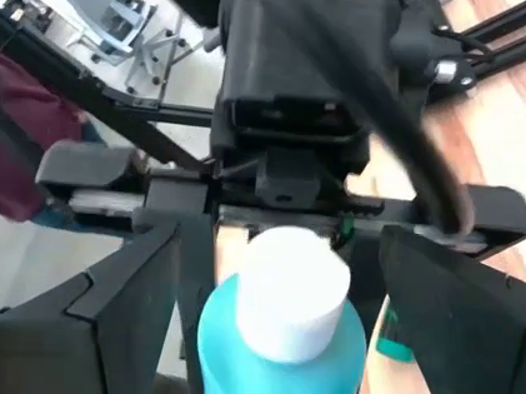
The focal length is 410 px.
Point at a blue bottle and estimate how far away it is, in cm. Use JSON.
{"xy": [281, 329], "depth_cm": 9.2}
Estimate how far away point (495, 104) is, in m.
0.47
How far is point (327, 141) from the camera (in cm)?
13.7
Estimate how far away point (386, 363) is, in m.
0.40
